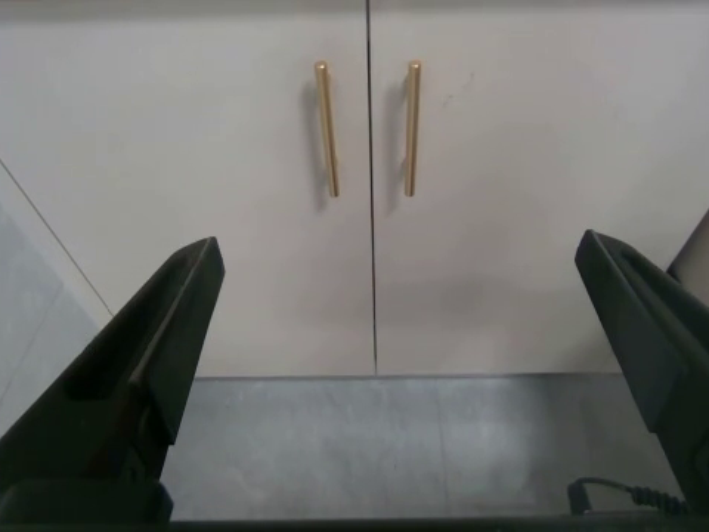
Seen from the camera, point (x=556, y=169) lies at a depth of 0.502 metres.
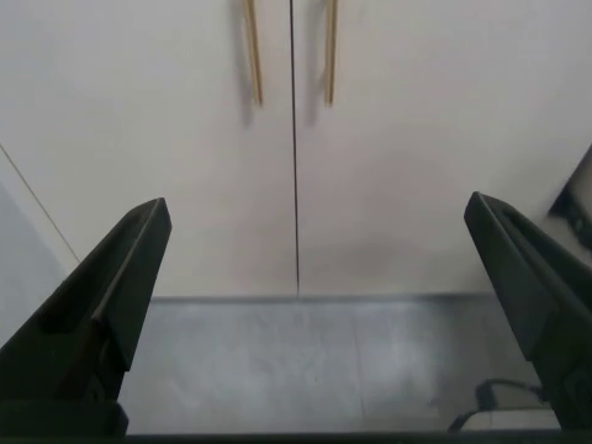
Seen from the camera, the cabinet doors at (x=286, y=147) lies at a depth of 0.518 metres.
